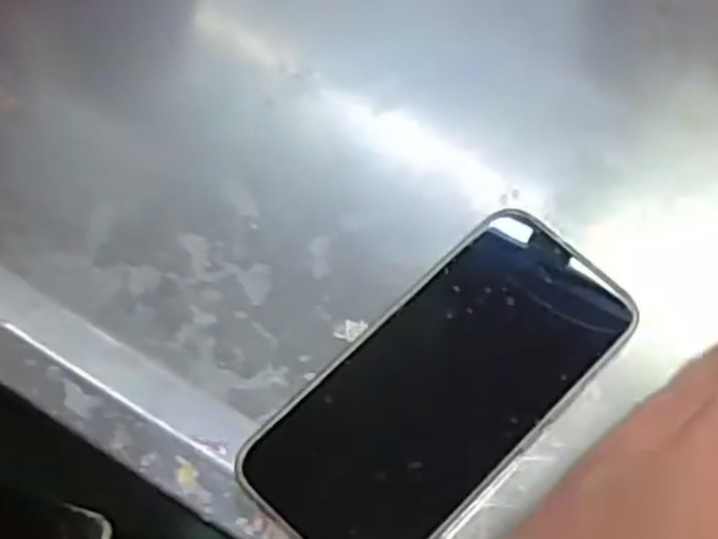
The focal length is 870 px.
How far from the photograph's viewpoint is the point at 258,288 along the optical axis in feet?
1.196

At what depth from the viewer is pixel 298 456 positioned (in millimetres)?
315

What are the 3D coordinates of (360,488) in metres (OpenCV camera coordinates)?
(0.000, 0.079, 0.305)

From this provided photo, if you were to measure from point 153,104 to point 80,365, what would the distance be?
12.3 cm

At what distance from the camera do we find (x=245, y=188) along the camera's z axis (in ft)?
1.264

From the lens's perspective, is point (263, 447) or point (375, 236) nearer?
point (263, 447)

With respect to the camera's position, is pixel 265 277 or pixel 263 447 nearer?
pixel 263 447

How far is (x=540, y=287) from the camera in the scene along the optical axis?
340 millimetres

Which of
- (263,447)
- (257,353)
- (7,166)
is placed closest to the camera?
(263,447)

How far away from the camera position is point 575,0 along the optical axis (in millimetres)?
421

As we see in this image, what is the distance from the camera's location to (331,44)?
411 mm

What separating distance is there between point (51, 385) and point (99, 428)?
25mm

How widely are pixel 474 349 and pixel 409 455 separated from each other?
49 millimetres

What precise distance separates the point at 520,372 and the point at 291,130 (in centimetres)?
14.9

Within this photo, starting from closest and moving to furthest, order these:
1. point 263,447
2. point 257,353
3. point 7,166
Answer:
point 263,447 → point 257,353 → point 7,166

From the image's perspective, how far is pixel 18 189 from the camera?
0.391 meters

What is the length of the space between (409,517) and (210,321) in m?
0.119

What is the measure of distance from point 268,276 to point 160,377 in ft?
0.195

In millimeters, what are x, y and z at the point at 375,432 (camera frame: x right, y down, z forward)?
(6, 60, 316)

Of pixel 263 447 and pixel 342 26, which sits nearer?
pixel 263 447

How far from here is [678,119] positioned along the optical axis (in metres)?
0.396

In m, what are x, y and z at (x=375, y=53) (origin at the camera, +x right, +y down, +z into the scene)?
(0.009, -0.094, 0.410)

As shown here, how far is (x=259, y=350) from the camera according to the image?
353 mm
